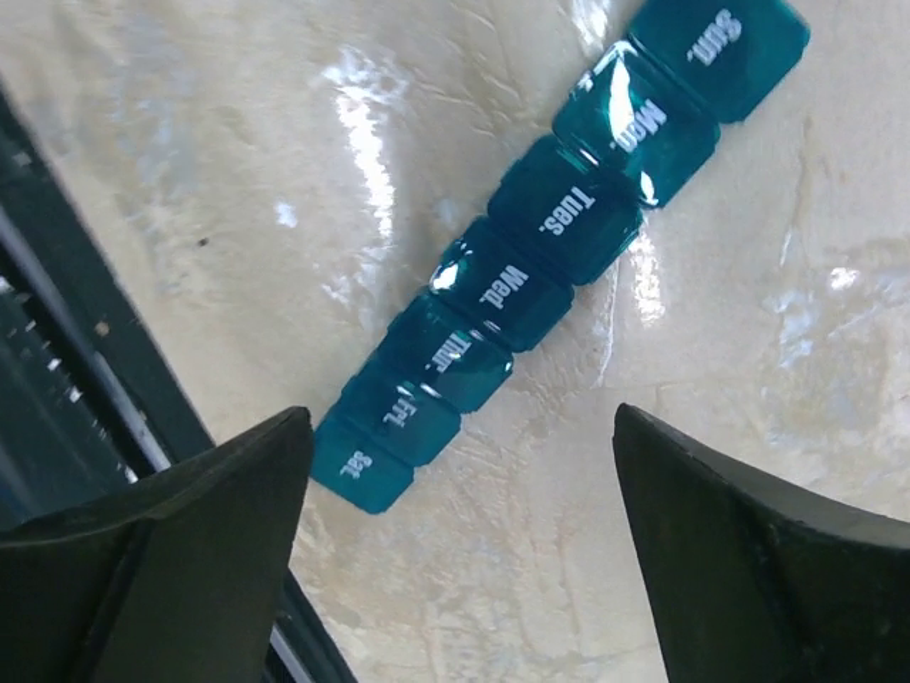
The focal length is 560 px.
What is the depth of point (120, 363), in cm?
23.2
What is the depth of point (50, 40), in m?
0.172
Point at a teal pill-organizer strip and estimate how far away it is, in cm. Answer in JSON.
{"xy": [636, 128], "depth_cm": 14.8}
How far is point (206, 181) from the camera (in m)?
0.187
